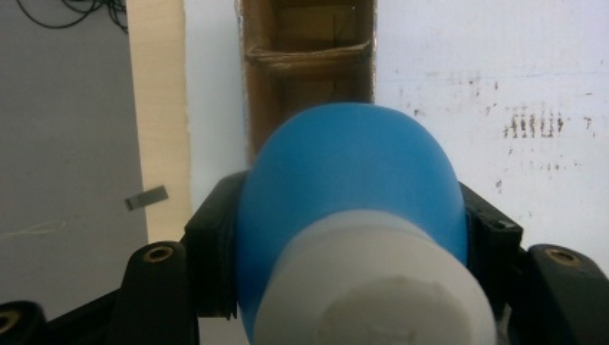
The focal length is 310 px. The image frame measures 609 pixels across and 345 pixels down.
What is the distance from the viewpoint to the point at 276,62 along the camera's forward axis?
0.945 feet

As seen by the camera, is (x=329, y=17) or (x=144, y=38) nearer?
(x=329, y=17)

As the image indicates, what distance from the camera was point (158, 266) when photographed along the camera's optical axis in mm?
65

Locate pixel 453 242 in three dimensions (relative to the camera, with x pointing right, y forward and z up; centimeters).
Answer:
(3.7, 7.7, -1.7)

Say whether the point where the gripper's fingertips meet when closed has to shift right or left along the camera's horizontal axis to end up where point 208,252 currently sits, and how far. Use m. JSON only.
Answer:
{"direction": "left", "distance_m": 0.032}

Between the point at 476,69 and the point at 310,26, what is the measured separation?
21.4 centimetres

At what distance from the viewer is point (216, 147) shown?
1.416ft

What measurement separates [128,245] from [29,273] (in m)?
0.435

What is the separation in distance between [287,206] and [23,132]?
1.494 meters

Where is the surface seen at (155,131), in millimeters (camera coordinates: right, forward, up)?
(-214, 446, 59)

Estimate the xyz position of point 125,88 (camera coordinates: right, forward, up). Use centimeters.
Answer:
(-63.2, 109.2, 29.8)

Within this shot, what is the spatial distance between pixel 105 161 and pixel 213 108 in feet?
3.048

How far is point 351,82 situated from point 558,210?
0.320 metres

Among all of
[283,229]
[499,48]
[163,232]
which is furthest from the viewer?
[163,232]

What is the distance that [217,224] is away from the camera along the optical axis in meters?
0.075

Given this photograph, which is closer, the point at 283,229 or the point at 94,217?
the point at 283,229

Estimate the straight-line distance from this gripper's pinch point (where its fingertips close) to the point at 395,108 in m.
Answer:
0.321

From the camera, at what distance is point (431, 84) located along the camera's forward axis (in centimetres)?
39.5

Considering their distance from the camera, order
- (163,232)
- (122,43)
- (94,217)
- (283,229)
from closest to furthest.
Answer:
(283,229), (163,232), (122,43), (94,217)

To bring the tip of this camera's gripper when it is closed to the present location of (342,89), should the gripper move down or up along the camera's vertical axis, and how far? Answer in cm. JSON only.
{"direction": "up", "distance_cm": 11.3}

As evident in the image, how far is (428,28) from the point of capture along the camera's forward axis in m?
0.386

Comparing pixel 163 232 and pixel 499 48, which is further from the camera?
pixel 163 232

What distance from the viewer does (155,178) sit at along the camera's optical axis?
45.8cm

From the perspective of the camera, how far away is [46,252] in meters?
1.197

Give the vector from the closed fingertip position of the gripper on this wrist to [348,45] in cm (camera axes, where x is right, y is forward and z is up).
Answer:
(4.5, 27.5, 16.7)

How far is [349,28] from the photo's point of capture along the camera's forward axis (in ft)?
1.267

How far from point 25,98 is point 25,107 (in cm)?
3.1
